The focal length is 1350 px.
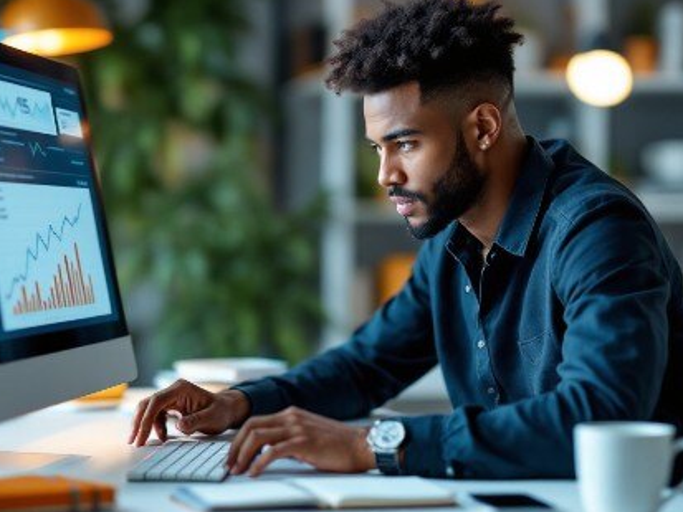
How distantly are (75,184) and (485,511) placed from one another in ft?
2.35

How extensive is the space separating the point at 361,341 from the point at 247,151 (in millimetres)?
2430

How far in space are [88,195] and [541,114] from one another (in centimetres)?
321

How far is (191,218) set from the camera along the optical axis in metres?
4.33

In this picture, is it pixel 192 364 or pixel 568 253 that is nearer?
pixel 568 253

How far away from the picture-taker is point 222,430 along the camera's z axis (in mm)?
1741

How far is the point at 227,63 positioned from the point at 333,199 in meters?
0.59

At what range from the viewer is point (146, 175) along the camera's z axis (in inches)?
171

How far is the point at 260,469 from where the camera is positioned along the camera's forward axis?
1.38 metres

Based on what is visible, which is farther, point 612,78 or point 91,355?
point 612,78

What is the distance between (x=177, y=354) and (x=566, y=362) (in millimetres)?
2932

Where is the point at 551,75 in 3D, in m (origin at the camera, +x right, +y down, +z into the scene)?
(0.69, -0.59, 4.46)

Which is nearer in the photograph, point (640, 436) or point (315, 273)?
point (640, 436)

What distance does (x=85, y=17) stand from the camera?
270cm

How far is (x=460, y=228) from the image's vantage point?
77.1 inches

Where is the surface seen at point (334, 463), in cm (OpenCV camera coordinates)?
(-1, 22, 142)

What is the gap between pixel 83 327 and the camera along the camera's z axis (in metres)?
1.63

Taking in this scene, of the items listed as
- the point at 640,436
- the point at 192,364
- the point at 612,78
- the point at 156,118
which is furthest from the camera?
the point at 156,118

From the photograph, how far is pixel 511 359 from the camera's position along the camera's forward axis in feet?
5.99

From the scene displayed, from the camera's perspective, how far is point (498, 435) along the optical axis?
1405mm

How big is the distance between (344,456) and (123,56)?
10.2ft

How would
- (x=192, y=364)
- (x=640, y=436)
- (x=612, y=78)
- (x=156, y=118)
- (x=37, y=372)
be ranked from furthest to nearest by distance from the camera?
(x=156, y=118) > (x=612, y=78) > (x=192, y=364) > (x=37, y=372) > (x=640, y=436)

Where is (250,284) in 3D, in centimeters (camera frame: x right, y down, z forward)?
(-29, 9, 430)
